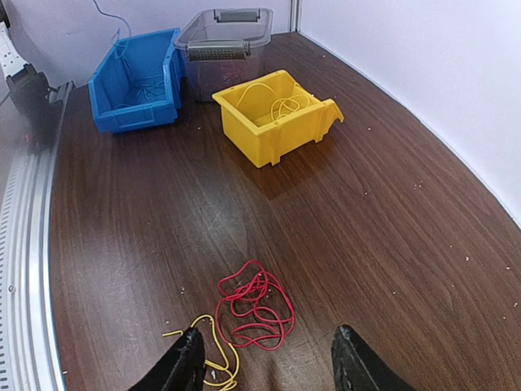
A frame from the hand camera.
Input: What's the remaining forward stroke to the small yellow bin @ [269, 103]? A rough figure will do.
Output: About 43 centimeters.
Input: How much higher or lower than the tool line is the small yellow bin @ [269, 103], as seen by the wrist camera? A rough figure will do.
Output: 4 centimeters up relative to the gripper axis.
